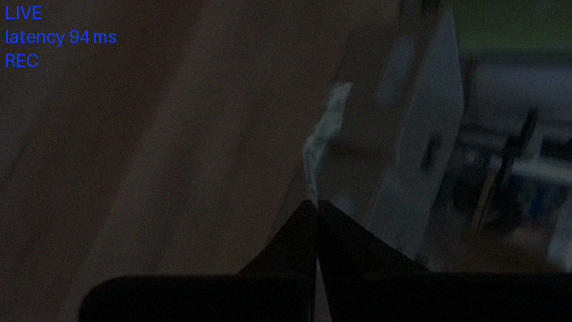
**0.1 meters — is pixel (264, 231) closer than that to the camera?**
No.

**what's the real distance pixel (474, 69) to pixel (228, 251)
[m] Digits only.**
3.895

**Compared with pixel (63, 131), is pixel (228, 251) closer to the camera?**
No.

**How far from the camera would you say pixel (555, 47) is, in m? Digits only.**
0.291

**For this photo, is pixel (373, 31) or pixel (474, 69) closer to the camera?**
pixel (373, 31)

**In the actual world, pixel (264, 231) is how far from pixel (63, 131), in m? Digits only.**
0.169

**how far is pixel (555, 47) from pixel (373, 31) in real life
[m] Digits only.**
0.196

